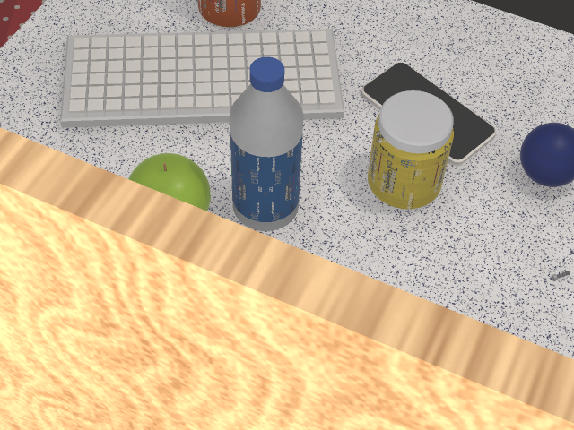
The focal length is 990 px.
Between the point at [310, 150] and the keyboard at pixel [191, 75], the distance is 159 mm.
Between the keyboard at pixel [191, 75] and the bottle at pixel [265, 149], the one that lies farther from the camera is the keyboard.
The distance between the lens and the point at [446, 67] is 1127 mm.
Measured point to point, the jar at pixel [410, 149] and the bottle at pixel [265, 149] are 142 mm apart.
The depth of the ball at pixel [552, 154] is 977 mm.
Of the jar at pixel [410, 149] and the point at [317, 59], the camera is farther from the point at [317, 59].
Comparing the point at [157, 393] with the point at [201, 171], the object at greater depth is the point at [201, 171].
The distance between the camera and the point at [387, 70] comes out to 1110 mm.
